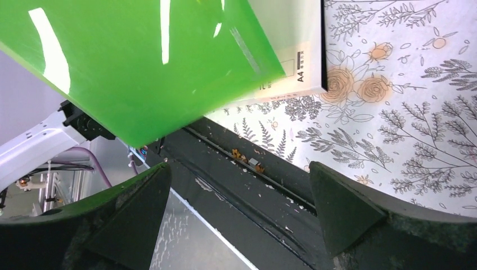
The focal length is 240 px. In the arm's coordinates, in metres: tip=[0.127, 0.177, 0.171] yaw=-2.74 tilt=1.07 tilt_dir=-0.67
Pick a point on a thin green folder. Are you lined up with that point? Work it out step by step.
Thin green folder: pixel (149, 61)
Spot straight below the gripper: (339, 154)
Offset right in the image: about -0.142 m
Offset up in the image: about 0.101 m
Image right, in the arm's axes = (cos(yaw), sin(yaw)) = (cos(-2.74), sin(-2.74)) = (-0.920, -0.391)
Image up, in the arm's axes = (-sin(yaw), cos(yaw)) = (0.391, -0.920)
Move = offset right * image right + offset up * image up = -0.142 * (-0.920, -0.391) + 0.101 * (0.391, -0.920) = (0.170, -0.037) m
Goal = tip + move = (0.127, 0.177) + (0.170, -0.037) = (0.297, 0.140) m
Distance to move = sqrt(0.170^2 + (-0.037)^2) = 0.174 m
Lined up (within 0.02 m)? 0.174 >= 0.02, so no
